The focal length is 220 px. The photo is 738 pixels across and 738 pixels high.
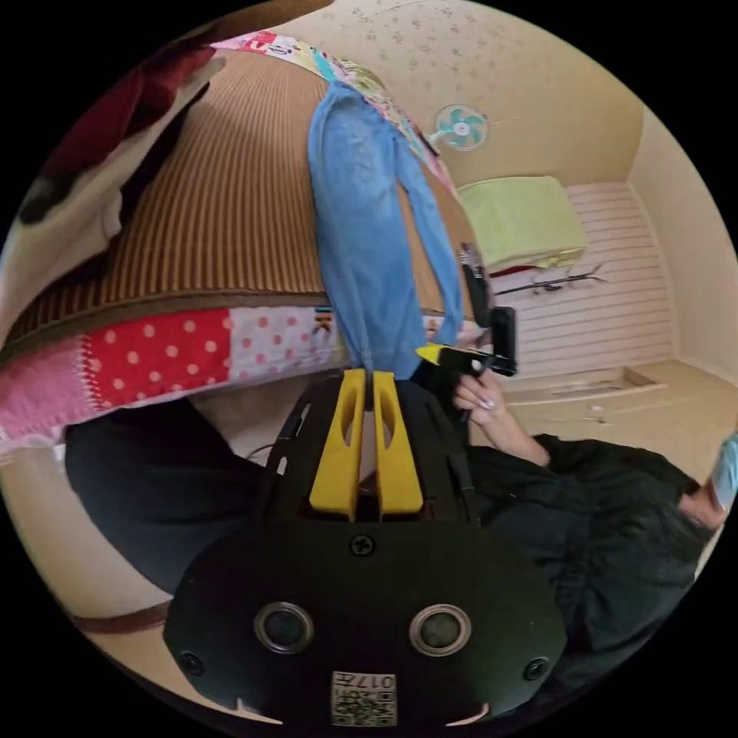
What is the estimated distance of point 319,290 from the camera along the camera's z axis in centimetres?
23.0

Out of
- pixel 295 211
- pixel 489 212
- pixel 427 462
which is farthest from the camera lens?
pixel 489 212

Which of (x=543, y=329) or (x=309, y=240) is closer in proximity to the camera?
(x=309, y=240)

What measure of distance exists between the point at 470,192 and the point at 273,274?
2421mm

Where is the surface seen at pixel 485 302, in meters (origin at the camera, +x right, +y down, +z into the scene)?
(0.529, -0.351, 0.905)

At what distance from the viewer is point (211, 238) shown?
0.479 ft

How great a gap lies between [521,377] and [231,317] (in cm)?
268.2

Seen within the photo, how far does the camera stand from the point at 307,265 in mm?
224

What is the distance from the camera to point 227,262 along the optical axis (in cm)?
16.0

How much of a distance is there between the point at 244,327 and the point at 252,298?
0.029m

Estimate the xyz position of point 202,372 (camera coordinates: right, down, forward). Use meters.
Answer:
(-0.156, -0.004, 0.162)

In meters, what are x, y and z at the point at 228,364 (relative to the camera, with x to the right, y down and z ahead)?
(-0.138, -0.012, 0.180)

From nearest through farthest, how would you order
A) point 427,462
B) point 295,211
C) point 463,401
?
point 427,462
point 295,211
point 463,401

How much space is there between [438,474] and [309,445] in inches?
1.93

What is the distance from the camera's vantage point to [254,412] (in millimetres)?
781

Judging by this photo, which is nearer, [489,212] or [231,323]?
[231,323]

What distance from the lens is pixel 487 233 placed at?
1635 mm

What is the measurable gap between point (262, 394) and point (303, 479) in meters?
0.859

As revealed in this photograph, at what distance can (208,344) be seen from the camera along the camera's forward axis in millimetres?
159

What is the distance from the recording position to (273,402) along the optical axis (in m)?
0.843

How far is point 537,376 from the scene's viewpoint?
79.93 inches

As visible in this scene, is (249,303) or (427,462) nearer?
(427,462)

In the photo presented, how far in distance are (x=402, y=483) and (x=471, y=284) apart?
3.126ft
